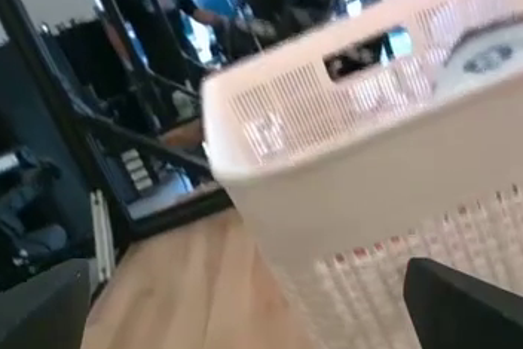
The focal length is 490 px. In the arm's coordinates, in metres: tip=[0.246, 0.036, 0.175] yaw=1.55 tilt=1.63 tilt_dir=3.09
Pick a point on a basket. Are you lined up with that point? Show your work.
Basket: at (455, 161)
Spot straight below the gripper: below the image
Gap right in the image ≈ 0.052 m
Gap up in the image ≈ 0.009 m
Image right, in the arm's axes = (cos(yaw), sin(yaw)) = (cos(1.55), sin(1.55)) = (0.021, 1.000)
Image up, in the arm's axes = (-sin(yaw), cos(yaw)) = (-1.000, 0.021)
Move = gap right * image right + gap up * image up = 0.052 * (0.021, 1.000) + 0.009 * (-1.000, 0.021) = (-0.008, 0.052) m
Target = tip + move = (0.246, 0.036) + (-0.008, 0.052) = (0.238, 0.088) m
Distance to move = sqrt((-0.008)^2 + 0.052^2) = 0.053 m
Lined up (within 0.02 m)? 0.053 >= 0.02, so no
